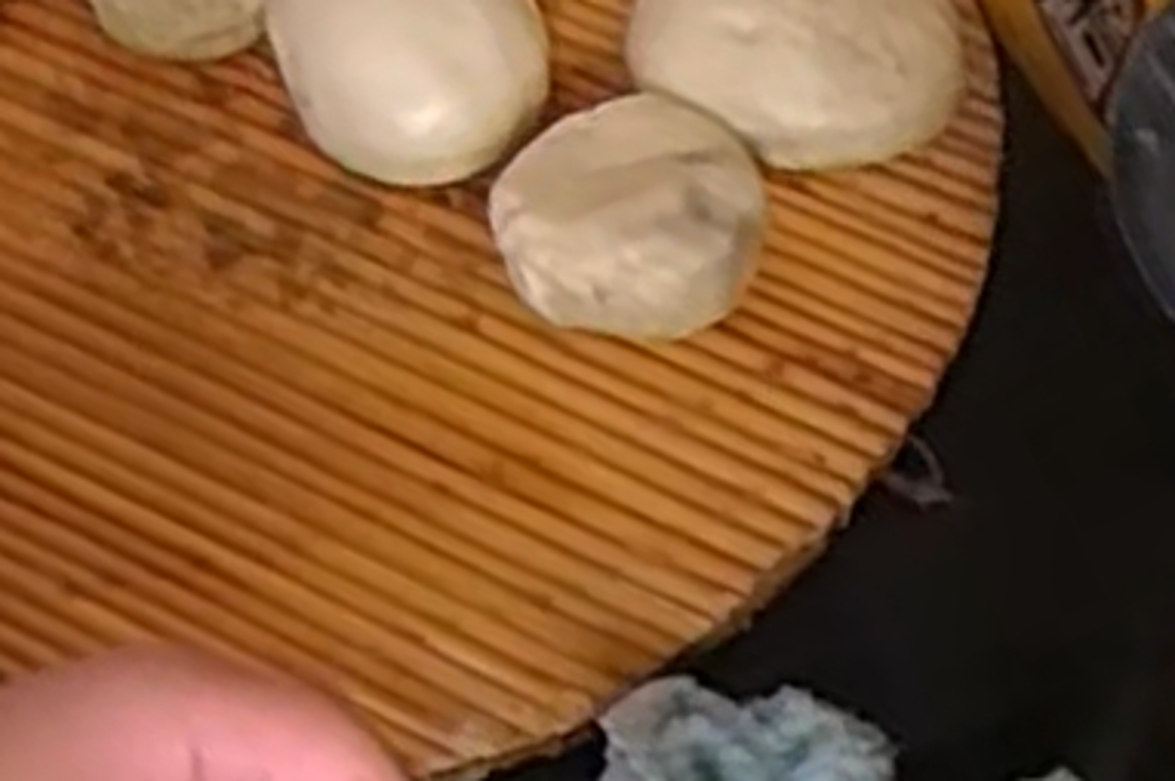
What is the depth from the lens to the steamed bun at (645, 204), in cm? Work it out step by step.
Edges: (489, 219), (764, 219)
Physical span across the line of sight ~ 8.0 cm
Span in the image = 764 - 489 = 275 px
Focal length ~ 2080 px
Depth = focal length * physical span / span in the image = 2080 * 8.0 / 275 = 60.5 cm
